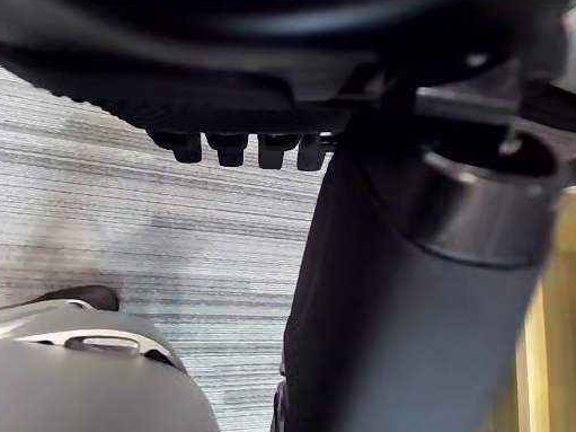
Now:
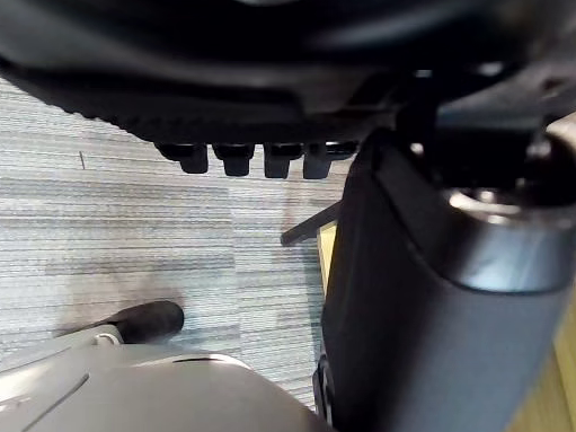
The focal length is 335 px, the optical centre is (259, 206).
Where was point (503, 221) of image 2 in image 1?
moved
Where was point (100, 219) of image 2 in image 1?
[205, 179]
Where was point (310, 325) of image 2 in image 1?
hidden
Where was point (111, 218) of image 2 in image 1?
[213, 180]
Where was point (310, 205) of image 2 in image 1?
hidden
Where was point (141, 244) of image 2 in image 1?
[238, 208]
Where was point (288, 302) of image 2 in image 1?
hidden
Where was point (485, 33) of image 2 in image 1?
on the gripper
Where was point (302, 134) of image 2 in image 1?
on the gripper
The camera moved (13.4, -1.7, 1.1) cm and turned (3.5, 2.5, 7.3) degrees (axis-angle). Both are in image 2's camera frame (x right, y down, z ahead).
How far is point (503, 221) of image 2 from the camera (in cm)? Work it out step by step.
In image 1: it moved, so can't triangulate
Depth: about 3.9 cm
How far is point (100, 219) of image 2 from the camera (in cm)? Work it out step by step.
In image 1: (205, 179)
Lens distortion: small
Without the rotation = (205, 179) rotated by (-3.5, -2.5, -7.3) degrees = (188, 207)
Disparity in x = 188 - 100 = 88 px
Pixels from centre = 188 - 259 = -71 px
Depth = (focal length * move right - pixels from centre * move ahead) / disparity = (335 * 13.4 - (-71) * 1.1) / 88 = (4489 - (-78.1)) / 88 = 4567.1 / 88 = 51.9 cm
